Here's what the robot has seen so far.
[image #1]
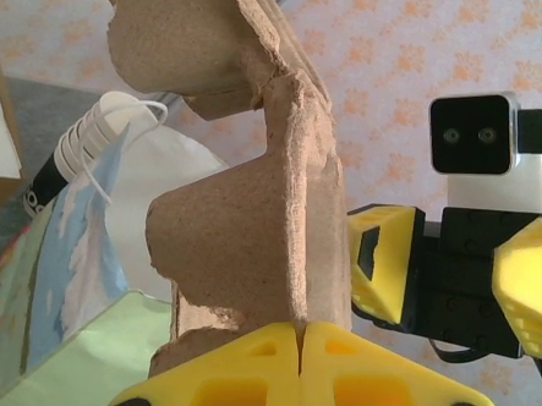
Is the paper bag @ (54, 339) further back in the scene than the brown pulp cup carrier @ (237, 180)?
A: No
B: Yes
B: Yes
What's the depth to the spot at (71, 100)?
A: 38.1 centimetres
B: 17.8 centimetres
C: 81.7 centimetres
C: 81.7 centimetres
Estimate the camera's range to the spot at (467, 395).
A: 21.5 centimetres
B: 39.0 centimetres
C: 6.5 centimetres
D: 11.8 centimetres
C: 6.5 centimetres
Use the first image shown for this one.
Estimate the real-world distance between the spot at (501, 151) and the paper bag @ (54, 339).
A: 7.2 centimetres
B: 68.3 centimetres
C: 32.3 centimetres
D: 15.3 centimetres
C: 32.3 centimetres
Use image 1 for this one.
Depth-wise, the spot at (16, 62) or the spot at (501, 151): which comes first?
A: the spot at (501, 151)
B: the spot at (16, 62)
A: the spot at (501, 151)
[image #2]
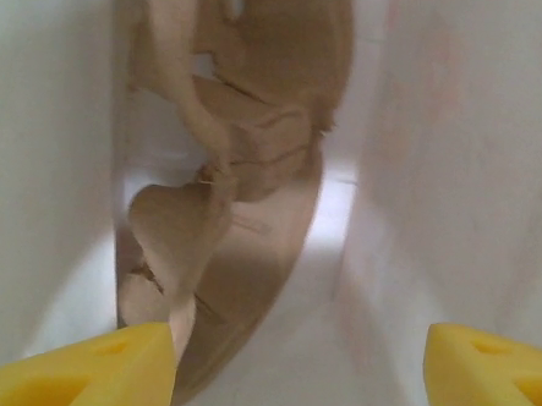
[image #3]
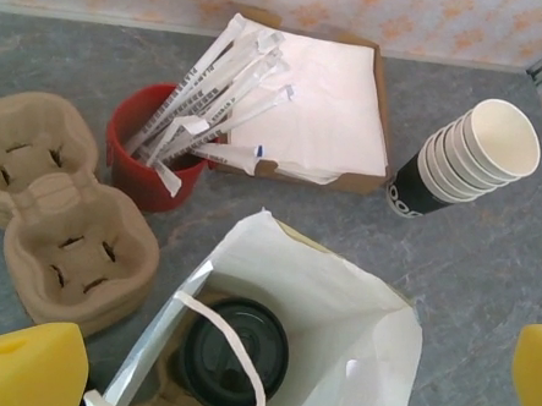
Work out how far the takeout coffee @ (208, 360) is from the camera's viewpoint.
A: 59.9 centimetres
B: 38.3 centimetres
B: 38.3 centimetres
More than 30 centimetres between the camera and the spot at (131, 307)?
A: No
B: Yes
B: Yes
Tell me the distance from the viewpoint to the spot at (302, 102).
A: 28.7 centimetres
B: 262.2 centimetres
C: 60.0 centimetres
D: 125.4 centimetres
C: 60.0 centimetres
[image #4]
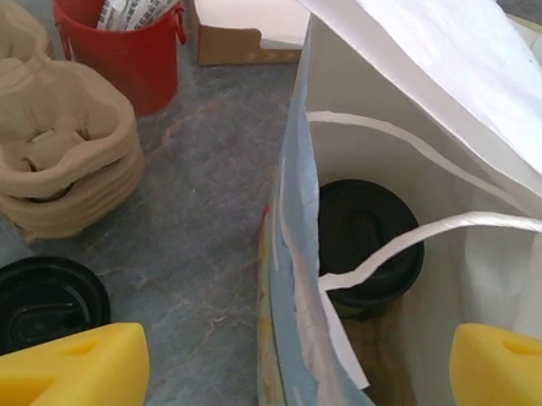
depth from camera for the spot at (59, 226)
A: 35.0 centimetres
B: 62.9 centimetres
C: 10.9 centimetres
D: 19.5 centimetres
A: 35.0 centimetres
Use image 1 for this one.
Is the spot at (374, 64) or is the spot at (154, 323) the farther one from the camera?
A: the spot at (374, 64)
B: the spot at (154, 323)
A: the spot at (374, 64)
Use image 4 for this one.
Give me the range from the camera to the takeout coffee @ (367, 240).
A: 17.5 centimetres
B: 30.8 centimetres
B: 30.8 centimetres
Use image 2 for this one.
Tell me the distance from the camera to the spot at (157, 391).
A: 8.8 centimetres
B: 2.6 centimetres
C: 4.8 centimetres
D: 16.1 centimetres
A: 8.8 centimetres
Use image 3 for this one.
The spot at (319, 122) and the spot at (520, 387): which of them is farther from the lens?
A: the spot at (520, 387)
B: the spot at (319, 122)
B: the spot at (319, 122)
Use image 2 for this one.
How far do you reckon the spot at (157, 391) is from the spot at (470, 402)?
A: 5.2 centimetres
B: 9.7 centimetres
A: 5.2 centimetres
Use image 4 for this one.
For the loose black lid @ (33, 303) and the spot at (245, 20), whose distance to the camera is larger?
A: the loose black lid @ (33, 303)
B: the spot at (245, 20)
B: the spot at (245, 20)
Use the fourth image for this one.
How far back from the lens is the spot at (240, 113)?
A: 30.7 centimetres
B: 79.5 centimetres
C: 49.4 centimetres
C: 49.4 centimetres
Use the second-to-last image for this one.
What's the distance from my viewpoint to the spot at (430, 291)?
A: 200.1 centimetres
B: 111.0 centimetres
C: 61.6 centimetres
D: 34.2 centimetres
C: 61.6 centimetres
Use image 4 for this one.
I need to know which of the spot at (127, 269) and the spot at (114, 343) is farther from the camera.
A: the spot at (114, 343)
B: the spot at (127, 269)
B: the spot at (127, 269)
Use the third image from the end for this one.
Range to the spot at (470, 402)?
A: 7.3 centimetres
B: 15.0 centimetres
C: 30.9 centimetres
A: 7.3 centimetres
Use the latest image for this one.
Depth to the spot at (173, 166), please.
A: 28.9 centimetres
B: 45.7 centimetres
B: 45.7 centimetres
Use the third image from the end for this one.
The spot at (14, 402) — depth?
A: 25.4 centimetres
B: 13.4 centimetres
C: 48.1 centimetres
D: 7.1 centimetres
D: 7.1 centimetres
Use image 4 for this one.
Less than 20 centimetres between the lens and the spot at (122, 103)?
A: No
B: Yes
A: No
